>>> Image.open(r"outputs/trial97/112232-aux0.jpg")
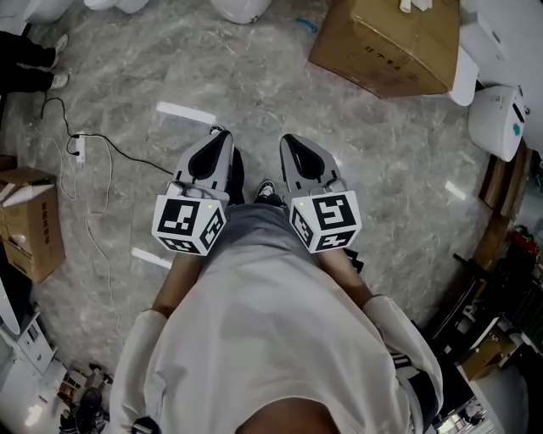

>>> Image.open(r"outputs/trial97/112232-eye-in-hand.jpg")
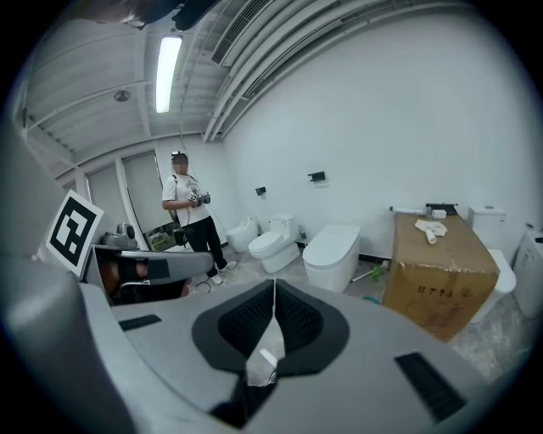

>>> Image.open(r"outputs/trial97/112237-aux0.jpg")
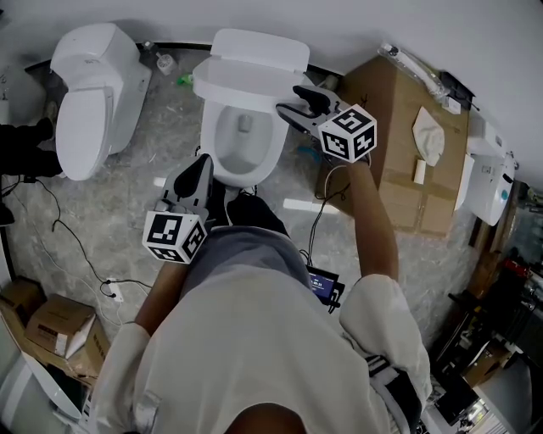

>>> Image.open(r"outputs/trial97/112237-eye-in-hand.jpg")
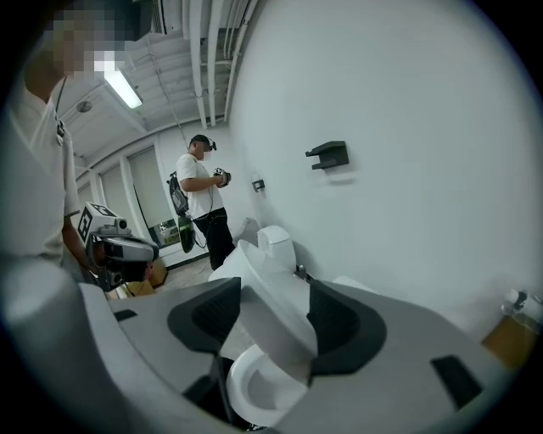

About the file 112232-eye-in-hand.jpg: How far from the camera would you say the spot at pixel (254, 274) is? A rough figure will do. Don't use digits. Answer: One hundred sixty-seven centimetres.
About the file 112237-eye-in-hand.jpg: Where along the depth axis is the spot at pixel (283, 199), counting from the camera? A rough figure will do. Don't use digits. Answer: One hundred seventeen centimetres.
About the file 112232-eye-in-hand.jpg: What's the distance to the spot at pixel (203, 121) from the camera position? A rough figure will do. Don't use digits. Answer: Two hundred twelve centimetres.
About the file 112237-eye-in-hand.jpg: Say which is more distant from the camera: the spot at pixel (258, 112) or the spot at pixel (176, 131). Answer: The spot at pixel (176, 131).
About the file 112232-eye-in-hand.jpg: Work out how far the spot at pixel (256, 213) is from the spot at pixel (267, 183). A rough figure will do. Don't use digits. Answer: Eighty-three centimetres.
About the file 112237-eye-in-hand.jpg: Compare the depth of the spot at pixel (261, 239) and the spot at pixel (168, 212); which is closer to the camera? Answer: The spot at pixel (261, 239).
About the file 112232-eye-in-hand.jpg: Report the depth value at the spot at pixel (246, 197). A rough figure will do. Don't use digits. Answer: Two hundred seventy-five centimetres.
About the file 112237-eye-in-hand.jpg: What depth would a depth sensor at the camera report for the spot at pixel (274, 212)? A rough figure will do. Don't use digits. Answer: One hundred forty-eight centimetres.
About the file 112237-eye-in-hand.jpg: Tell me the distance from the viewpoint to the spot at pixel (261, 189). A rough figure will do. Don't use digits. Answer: One hundred sixty-two centimetres.
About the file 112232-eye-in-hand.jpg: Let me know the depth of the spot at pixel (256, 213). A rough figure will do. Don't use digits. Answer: Two hundred seventy-one centimetres.
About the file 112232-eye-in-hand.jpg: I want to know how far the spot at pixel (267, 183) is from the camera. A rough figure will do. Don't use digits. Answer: Two hundred eleven centimetres.
